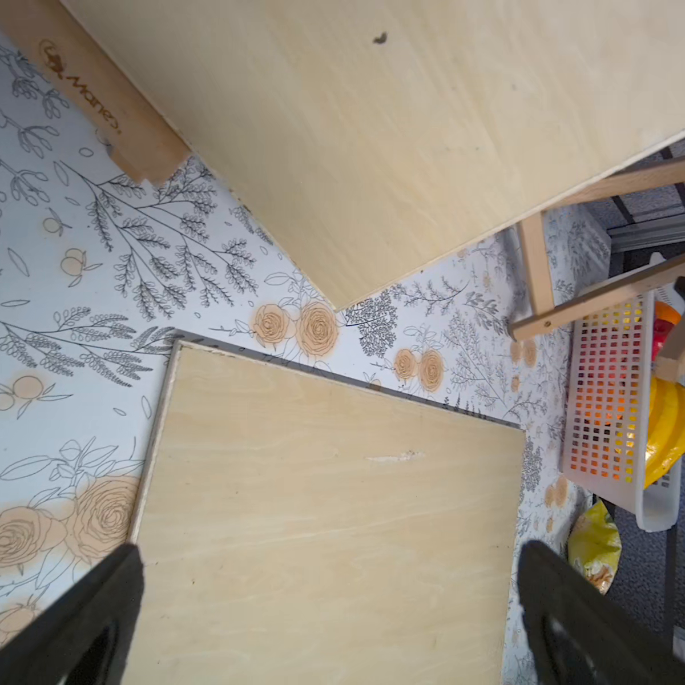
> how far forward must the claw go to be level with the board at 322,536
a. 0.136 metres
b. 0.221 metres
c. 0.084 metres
a
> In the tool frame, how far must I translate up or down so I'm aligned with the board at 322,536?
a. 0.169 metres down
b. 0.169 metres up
a
